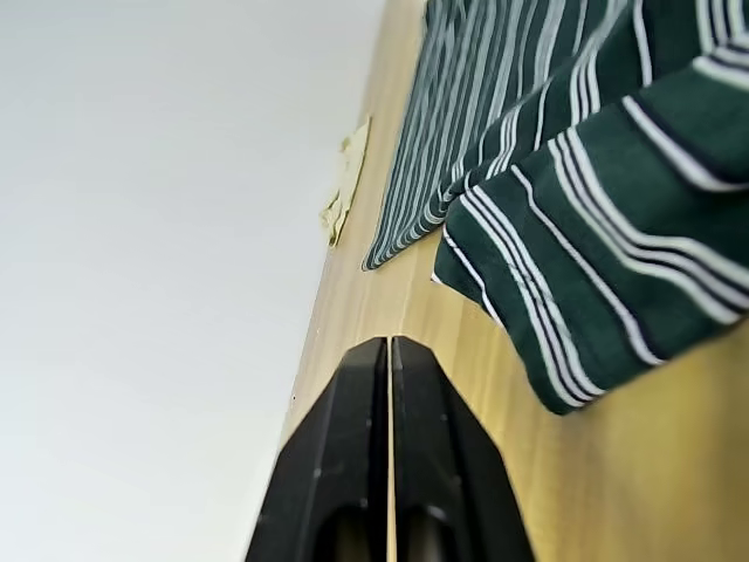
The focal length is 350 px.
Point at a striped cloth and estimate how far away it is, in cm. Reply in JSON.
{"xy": [576, 131], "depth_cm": 11.2}
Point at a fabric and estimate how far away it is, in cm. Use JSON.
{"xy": [352, 158], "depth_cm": 56.1}
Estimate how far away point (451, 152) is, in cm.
24.5
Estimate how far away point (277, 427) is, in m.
0.636
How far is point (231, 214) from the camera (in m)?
0.643
